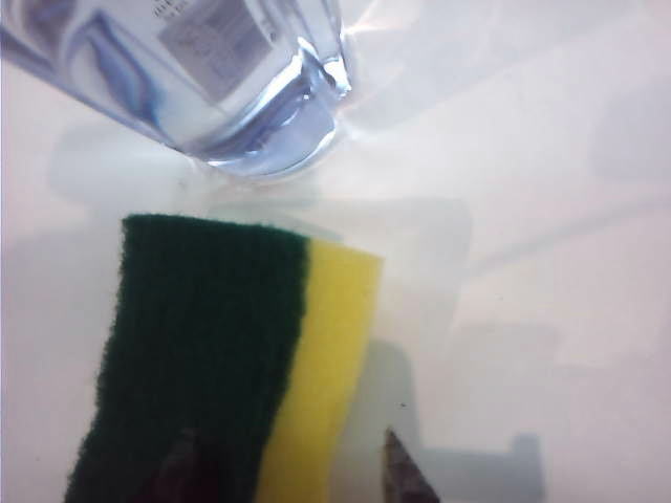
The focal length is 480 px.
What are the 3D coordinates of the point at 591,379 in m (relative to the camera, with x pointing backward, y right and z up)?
(-0.131, 0.068, -0.036)

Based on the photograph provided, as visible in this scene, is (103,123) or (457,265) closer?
(457,265)

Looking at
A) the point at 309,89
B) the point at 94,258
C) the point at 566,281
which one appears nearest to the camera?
the point at 309,89

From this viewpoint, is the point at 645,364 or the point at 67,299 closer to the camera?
the point at 645,364

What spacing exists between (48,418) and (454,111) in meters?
0.16

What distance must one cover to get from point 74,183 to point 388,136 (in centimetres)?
10.5

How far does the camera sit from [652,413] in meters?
0.13

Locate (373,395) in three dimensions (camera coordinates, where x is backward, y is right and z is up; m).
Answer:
(-0.140, 0.009, -0.043)

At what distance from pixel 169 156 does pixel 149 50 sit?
3.55 inches

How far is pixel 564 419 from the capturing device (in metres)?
0.13

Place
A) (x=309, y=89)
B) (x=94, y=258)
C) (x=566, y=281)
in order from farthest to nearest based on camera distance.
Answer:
(x=94, y=258) > (x=566, y=281) > (x=309, y=89)

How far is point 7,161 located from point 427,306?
150mm

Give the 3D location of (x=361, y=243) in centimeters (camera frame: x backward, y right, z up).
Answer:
(-14.3, 0.6, 0.2)

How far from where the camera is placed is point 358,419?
14.1 centimetres

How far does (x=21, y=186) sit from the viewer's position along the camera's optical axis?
0.16 metres

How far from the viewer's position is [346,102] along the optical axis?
146 millimetres

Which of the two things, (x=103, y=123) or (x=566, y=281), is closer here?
(x=566, y=281)

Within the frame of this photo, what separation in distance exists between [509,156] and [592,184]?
2.4 cm

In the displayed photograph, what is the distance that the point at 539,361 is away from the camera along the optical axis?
0.438 ft

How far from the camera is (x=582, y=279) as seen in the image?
0.13 meters

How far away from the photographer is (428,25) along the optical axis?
14.3 centimetres

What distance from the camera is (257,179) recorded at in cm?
14.9

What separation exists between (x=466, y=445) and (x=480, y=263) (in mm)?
52
